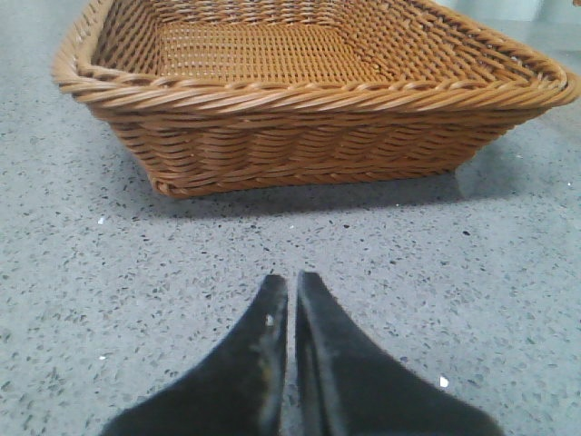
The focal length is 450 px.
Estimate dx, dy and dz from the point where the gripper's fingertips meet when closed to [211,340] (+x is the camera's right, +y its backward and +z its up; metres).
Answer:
(-0.027, -0.039, -0.015)

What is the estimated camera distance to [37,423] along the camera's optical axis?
128 millimetres

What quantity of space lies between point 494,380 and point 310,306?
3.81 inches

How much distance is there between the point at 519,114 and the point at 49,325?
8.31 inches

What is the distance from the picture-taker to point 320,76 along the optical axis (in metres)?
0.341

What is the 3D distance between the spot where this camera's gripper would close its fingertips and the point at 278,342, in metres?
0.039

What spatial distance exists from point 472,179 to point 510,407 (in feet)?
0.471

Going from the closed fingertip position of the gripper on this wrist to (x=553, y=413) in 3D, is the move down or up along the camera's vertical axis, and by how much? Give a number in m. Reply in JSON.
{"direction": "down", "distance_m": 0.035}

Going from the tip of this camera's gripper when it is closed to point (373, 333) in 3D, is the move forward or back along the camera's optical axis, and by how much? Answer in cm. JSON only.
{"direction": "forward", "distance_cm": 4.8}

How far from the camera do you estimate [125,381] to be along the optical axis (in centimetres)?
14.0

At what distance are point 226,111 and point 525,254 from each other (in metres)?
0.151

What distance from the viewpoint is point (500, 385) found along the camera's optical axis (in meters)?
0.151

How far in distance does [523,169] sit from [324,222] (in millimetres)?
143

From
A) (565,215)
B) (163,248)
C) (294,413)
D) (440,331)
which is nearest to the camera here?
(294,413)

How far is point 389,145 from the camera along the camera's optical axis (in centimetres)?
21.8

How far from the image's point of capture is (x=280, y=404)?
2.42 inches

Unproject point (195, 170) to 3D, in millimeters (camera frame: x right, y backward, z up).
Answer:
(-44, -206, 14)

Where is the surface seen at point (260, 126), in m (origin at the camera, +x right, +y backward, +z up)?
(-0.012, -0.181, 0.030)

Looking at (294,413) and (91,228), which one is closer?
(294,413)

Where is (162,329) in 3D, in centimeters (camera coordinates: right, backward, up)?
(-4.5, -15.7, -4.5)

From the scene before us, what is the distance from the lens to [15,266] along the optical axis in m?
0.175

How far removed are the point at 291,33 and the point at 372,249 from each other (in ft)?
0.944

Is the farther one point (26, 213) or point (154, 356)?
point (26, 213)

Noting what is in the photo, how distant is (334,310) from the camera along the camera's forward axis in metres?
0.091

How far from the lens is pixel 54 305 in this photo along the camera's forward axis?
0.531 feet

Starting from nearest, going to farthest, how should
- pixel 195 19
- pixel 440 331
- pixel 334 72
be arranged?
pixel 440 331
pixel 334 72
pixel 195 19

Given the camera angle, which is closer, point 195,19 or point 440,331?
point 440,331
